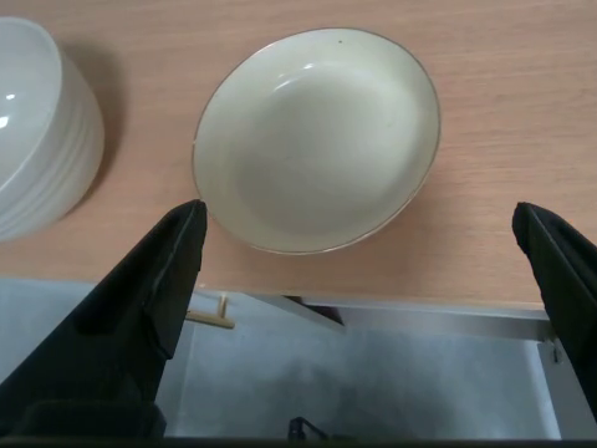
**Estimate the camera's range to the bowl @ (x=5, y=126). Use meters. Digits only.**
0.332

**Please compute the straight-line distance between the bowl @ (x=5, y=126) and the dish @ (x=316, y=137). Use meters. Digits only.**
0.252

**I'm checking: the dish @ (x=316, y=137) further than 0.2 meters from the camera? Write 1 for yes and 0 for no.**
1

